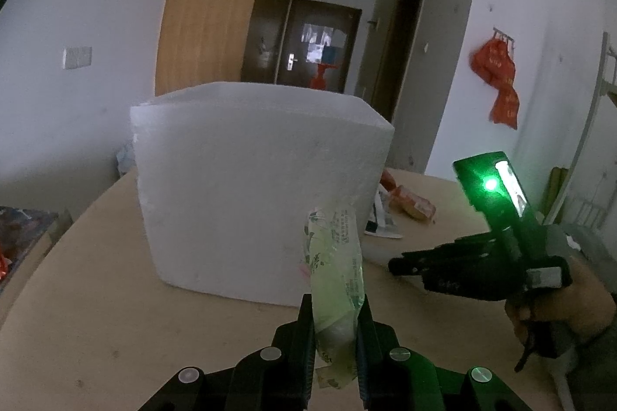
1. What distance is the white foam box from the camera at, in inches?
6.7 in.
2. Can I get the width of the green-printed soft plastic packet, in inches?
0.9 in.
